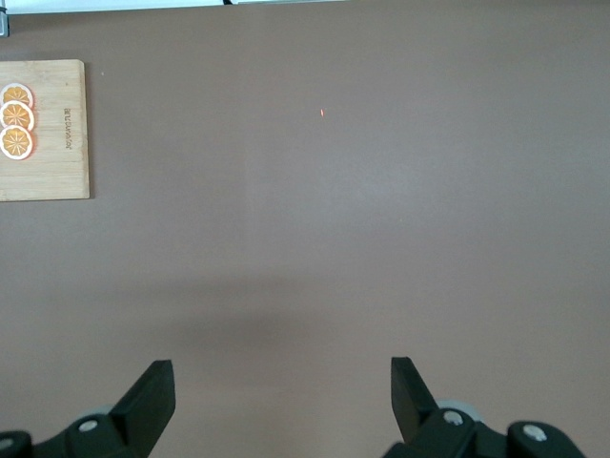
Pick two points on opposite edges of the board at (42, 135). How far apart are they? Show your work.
Physical span ≈ 23.6 cm
Edges: (41, 61), (44, 200)
Apparent span = √((44 - 41)² + (200 - 61)²) = 139 px
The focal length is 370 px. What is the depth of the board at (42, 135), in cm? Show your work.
Depth = focal length × physical span / apparent span = 370 × 23.6 / 139 = 62.8 cm
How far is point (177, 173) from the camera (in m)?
0.64
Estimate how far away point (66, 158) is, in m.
0.64
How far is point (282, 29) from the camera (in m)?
0.63
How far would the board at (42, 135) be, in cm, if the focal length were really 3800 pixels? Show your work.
Depth = focal length × physical span / apparent span = 3800 × 23.6 / 139 = 645.2 cm
